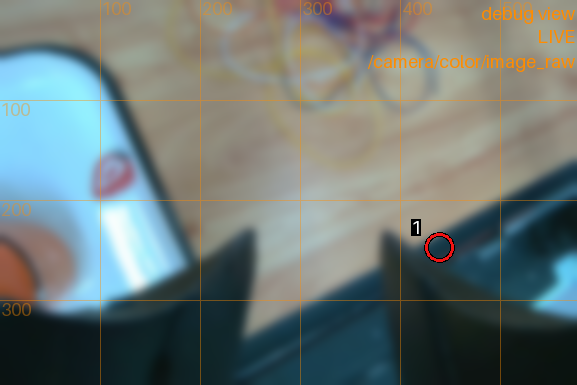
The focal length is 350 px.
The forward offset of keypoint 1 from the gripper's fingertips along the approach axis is 15 cm.
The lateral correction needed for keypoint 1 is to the right.
